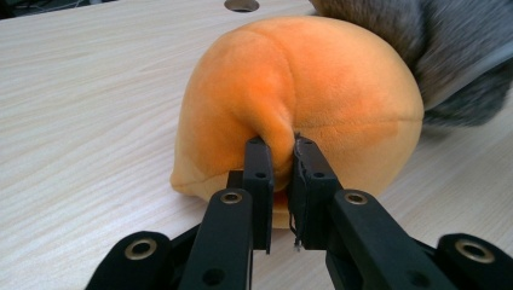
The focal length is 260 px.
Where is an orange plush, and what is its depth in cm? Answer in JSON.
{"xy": [300, 75], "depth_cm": 10.2}
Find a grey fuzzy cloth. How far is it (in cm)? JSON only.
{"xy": [449, 36], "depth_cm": 14.3}
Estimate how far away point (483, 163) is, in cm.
21.4
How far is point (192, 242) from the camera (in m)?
0.068
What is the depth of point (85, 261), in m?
0.151
